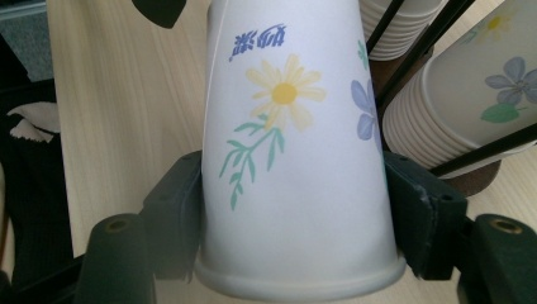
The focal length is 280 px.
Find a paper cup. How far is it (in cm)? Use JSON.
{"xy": [299, 243], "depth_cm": 5.4}
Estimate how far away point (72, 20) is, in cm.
23.3
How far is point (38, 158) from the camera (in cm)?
25.4
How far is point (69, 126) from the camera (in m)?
0.199
